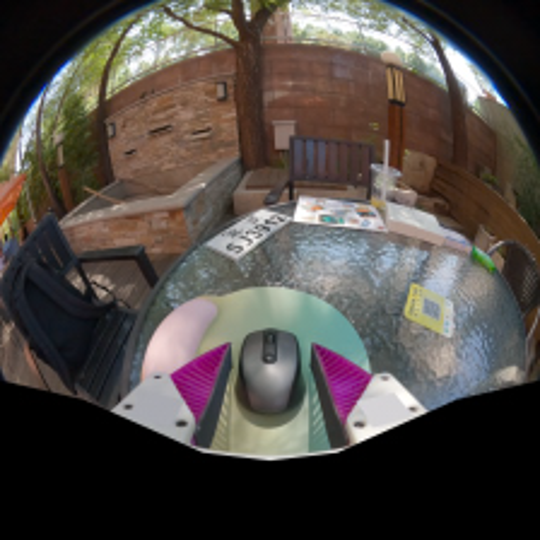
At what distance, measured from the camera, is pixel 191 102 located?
7.126 feet

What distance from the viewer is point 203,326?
229 millimetres

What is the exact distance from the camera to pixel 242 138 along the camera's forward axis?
8.379ft

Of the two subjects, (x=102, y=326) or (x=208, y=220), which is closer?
(x=102, y=326)

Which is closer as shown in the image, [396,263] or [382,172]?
[396,263]

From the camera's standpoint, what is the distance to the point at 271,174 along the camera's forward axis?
2.475 meters

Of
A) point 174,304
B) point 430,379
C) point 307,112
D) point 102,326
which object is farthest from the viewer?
point 307,112

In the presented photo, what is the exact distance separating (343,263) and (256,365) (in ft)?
0.743

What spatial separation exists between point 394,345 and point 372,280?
0.115 meters

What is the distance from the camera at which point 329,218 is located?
450mm

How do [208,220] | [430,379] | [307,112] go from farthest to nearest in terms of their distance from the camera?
[307,112] → [208,220] → [430,379]

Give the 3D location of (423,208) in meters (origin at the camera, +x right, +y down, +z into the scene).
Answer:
(2.170, -0.863, 2.311)

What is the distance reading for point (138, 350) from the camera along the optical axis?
8.22 inches

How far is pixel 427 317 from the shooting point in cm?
23.0

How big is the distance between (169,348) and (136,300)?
1338 millimetres

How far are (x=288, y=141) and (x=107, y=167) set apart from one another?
336.1cm

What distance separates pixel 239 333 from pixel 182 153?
3416 millimetres

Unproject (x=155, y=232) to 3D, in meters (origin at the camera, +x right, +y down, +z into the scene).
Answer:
(-0.940, -0.300, 1.530)

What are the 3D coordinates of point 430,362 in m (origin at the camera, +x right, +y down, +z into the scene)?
(0.194, 0.113, 0.178)

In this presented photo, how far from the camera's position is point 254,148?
260.3 centimetres

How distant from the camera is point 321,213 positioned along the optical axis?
0.471 meters

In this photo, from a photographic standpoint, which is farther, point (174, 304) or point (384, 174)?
point (384, 174)

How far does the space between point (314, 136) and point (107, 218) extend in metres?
2.924
